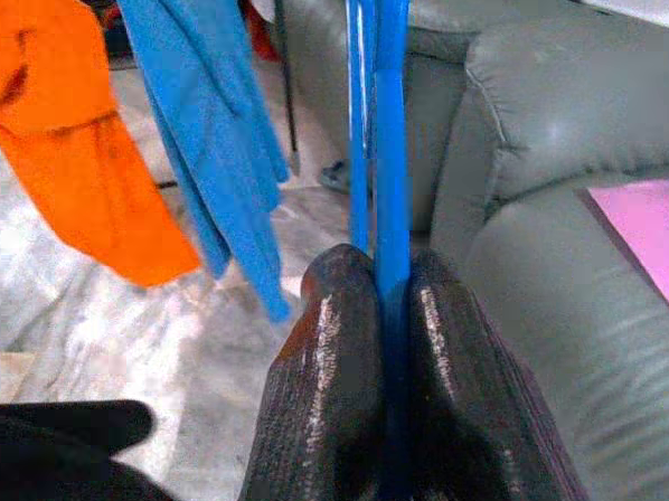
Q1. What depth does the camera see the surface at (239, 285) at? Report lengths in m. Format: JSON
A1. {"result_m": 0.962}

Q2. What's the camera depth reading for the surface at (68, 397)? Report lengths in m. Format: JSON
A2. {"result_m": 0.783}

Q3. The surface at (521, 164) — depth? Report lengths in m. Format: JSON
A3. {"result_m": 0.568}

Q4. Out of the surface at (12, 271) and the surface at (644, 229), which is closer in? Format: JSON
A4. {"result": "surface at (644, 229)"}

